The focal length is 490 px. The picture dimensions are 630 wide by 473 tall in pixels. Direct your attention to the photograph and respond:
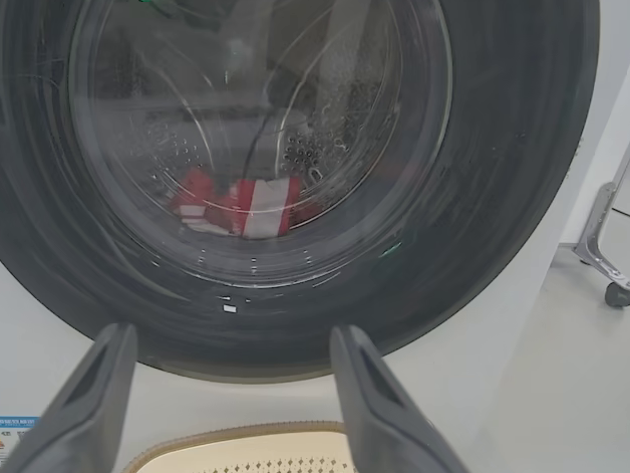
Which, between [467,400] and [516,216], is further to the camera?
[467,400]

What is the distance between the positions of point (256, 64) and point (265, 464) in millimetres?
401

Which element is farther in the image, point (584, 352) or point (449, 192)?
point (584, 352)

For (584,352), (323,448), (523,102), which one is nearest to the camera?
(523,102)

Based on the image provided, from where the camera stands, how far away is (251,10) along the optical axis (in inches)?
15.26

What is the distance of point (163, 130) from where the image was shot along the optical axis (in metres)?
0.433

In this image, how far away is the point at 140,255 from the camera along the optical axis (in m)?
0.397

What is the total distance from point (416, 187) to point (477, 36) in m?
0.124

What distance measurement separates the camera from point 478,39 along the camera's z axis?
1.181 ft

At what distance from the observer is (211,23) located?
0.387 metres

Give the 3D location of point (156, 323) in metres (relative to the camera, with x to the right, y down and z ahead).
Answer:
(-0.132, 0.074, 0.395)

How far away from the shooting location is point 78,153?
0.365 meters

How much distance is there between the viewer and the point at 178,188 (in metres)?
0.479

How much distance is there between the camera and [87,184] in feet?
1.222

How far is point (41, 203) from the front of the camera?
344 millimetres

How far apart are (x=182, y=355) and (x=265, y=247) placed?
0.432 ft

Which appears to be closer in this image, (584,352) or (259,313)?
(259,313)

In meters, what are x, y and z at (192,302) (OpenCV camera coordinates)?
(-0.104, 0.057, 0.404)

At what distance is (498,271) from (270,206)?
8.52 inches

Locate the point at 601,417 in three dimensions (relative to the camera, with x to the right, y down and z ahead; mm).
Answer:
(439, 280, 802)

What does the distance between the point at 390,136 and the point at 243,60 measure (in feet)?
0.467

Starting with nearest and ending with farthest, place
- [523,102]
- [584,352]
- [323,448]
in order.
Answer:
1. [523,102]
2. [323,448]
3. [584,352]

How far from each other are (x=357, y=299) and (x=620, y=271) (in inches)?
37.64
